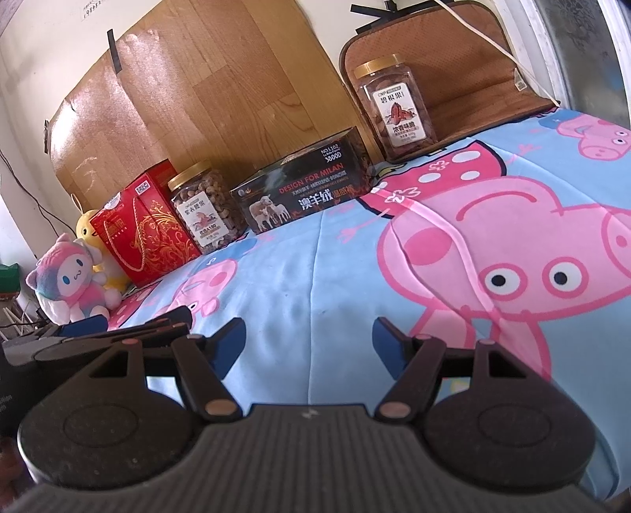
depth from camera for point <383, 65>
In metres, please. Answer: 0.377 m
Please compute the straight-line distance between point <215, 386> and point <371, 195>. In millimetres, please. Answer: 337 mm
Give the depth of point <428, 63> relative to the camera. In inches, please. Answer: 16.9 in
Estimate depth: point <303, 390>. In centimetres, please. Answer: 16.3 cm
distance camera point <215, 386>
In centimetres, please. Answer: 6.3 cm
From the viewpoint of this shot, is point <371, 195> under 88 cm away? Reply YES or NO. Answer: YES
